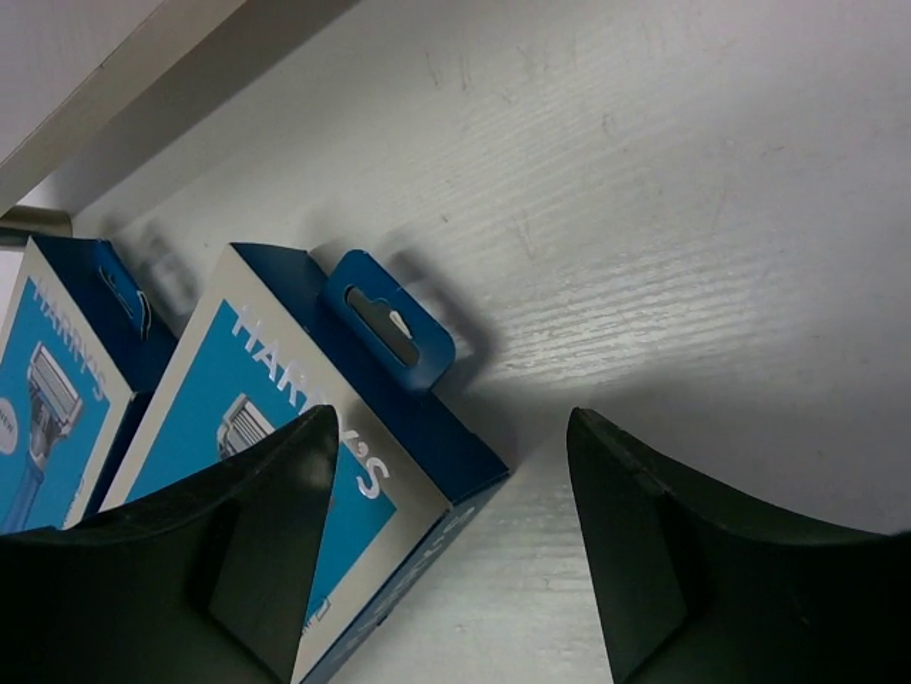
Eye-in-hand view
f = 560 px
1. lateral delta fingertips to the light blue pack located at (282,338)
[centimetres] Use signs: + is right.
-4.9
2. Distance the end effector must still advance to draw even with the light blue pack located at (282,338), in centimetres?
2.8
